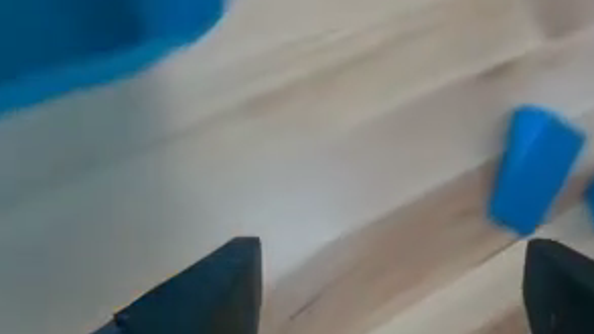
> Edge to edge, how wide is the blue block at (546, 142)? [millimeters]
Around 34 mm
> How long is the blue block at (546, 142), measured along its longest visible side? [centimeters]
Around 6.1 cm
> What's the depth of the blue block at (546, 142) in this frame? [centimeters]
Around 33.1 cm
